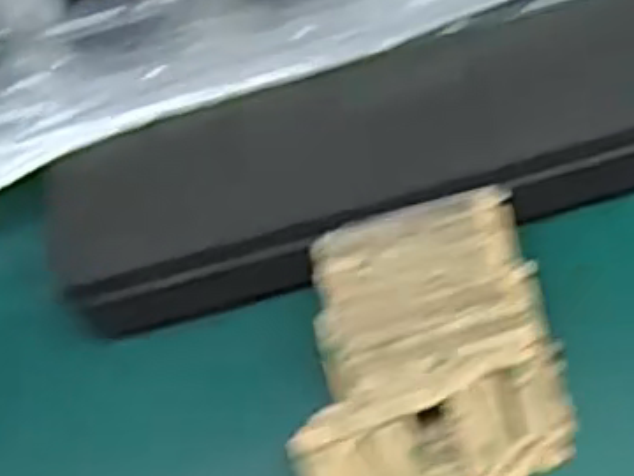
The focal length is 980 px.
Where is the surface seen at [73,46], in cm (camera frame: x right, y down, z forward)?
(-7.8, -6.2, 33.1)

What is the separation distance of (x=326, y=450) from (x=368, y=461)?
1.3 cm

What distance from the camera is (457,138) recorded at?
31.1 centimetres

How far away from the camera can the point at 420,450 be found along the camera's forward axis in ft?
0.938

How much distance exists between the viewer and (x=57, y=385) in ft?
1.461

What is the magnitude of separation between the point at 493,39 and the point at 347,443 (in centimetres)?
13.5

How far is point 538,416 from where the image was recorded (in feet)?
0.924

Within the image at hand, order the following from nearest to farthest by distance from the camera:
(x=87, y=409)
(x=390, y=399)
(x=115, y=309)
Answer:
(x=390, y=399) < (x=115, y=309) < (x=87, y=409)

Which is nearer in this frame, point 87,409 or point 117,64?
point 117,64

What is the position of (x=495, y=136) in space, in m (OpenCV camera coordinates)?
(0.057, -0.032, 0.309)

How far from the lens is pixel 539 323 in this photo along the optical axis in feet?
0.929

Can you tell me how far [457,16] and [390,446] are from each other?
14.3 centimetres

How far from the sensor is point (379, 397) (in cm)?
28.0

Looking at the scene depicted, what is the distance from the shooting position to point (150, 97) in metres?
0.334

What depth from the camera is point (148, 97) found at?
13.17 inches

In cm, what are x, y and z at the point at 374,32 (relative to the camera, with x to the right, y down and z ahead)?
(2.0, -6.9, 32.8)

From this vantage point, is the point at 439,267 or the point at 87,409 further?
the point at 87,409

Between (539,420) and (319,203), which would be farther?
(319,203)

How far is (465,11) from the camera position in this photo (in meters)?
0.327

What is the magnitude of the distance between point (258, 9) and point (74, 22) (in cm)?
5.9

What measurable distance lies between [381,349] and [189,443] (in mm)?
201

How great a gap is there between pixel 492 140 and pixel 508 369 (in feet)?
0.247

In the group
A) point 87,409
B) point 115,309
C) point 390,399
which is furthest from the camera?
point 87,409
